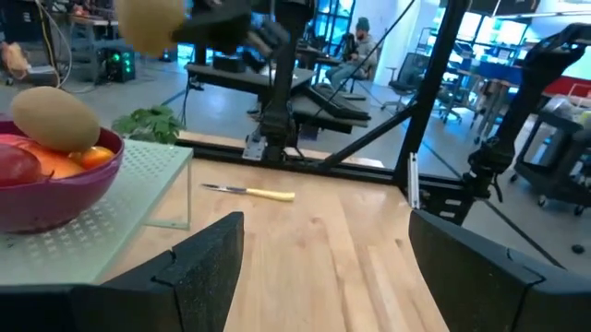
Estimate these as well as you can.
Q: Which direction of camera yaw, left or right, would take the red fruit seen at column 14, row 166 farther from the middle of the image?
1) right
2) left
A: 1)
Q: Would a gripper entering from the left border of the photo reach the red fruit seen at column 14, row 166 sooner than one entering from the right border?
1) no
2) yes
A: 2)
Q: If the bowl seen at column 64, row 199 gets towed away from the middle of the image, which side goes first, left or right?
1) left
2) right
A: 1)
